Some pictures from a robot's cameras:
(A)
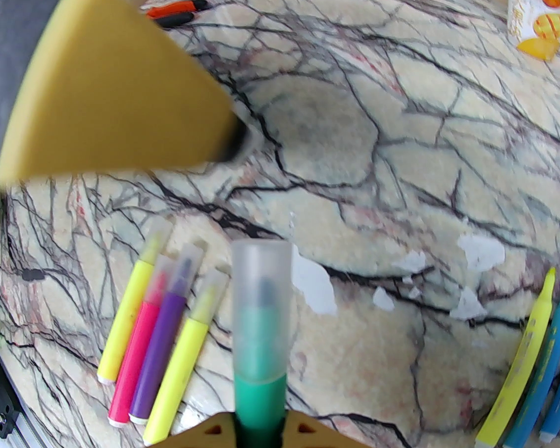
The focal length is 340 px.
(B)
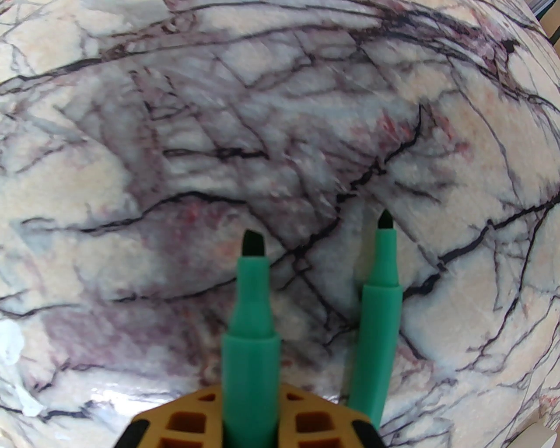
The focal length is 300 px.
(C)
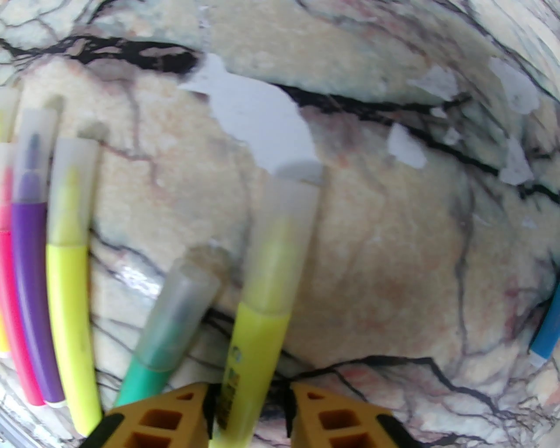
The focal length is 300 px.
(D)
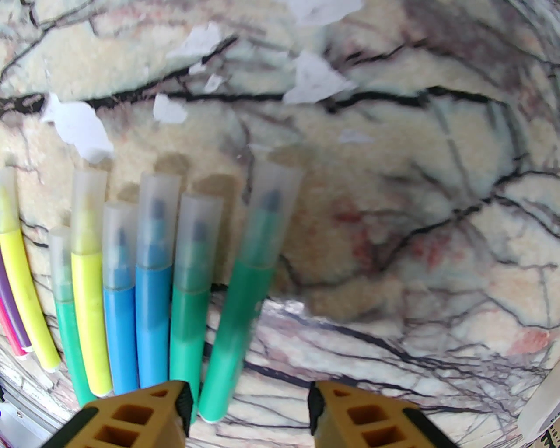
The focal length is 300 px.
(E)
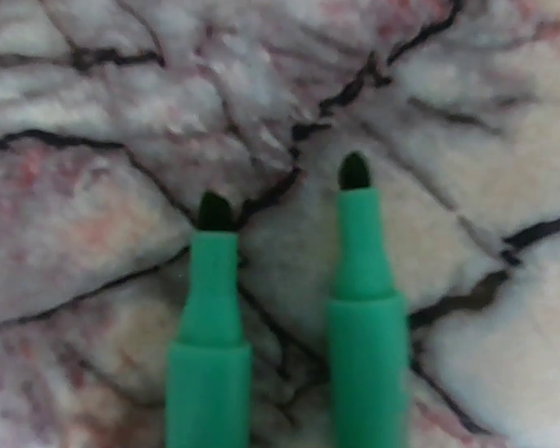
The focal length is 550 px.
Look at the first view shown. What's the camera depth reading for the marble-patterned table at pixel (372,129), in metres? Approx. 0.236 meters.
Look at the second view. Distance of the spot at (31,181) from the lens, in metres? Approx. 0.102 meters.
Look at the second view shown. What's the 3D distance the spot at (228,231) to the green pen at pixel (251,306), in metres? Approx. 0.038 meters.
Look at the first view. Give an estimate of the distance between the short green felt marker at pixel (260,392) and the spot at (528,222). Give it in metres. Approx. 0.212 meters.
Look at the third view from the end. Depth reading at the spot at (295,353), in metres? Approx. 0.090 meters.
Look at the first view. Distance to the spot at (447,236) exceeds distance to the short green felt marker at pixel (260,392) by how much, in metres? Approx. 0.117 meters.
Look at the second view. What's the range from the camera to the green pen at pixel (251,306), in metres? Approx. 0.068 meters.
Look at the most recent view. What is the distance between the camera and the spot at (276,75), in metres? Approx. 0.106 meters.
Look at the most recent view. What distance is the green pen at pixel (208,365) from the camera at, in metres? Approx. 0.091 meters.
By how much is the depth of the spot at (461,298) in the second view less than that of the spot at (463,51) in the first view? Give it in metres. 0.149 meters.
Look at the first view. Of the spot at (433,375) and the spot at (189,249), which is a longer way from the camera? The spot at (189,249).
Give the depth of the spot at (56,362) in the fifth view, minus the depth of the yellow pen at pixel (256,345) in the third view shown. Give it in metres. 0.021 meters.
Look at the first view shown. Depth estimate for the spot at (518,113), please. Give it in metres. Approx. 0.212 meters.
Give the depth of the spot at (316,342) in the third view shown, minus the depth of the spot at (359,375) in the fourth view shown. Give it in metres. -0.036 meters.
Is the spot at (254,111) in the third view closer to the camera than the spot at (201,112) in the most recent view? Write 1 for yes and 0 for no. 1
